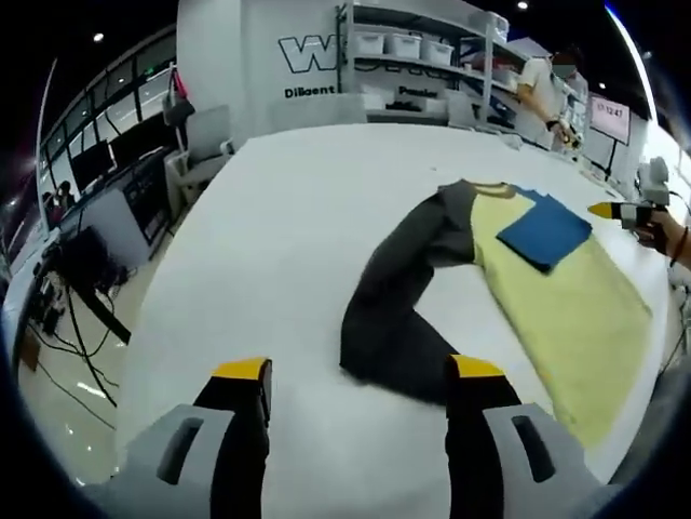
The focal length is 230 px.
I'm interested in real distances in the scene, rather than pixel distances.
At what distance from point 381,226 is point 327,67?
99.81 inches

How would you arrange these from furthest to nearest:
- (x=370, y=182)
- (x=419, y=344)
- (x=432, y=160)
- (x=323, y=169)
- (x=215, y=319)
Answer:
1. (x=432, y=160)
2. (x=323, y=169)
3. (x=370, y=182)
4. (x=215, y=319)
5. (x=419, y=344)

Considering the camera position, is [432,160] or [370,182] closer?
[370,182]

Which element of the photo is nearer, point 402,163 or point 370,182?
point 370,182

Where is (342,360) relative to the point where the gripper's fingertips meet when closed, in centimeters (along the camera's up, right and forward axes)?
(-2.0, -0.3, 2.5)

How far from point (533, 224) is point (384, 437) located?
1.178 feet

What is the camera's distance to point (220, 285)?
21.0 centimetres

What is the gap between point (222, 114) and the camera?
1455mm

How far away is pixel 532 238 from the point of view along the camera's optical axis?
9.81 inches

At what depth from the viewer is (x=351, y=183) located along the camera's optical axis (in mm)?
372

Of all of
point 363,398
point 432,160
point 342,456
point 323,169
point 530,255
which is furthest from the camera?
point 432,160

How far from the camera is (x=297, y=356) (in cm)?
15.8

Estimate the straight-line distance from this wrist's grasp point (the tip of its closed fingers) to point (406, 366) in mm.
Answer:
51

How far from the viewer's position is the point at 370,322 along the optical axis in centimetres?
16.7

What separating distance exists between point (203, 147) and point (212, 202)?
72.35 inches

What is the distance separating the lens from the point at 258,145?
2.153 feet

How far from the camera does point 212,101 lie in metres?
1.505

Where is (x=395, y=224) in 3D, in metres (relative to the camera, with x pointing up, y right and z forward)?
(0.044, 0.056, 0.279)

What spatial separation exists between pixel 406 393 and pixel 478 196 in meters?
0.337

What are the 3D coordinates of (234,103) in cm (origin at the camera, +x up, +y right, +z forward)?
(150.8, -112.1, 162.4)

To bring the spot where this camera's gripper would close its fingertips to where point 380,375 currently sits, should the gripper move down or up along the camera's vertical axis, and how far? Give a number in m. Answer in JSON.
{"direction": "down", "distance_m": 0.030}

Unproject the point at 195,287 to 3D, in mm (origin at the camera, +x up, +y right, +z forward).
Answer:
(-30, -169, 208)

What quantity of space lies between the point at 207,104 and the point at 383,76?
1.903m

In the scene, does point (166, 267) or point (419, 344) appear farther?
point (166, 267)

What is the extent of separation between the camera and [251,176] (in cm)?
43.0

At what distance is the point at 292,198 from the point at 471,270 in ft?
0.892

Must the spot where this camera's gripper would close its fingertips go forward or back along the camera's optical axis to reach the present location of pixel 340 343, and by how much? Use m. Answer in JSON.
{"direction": "forward", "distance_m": 0.032}
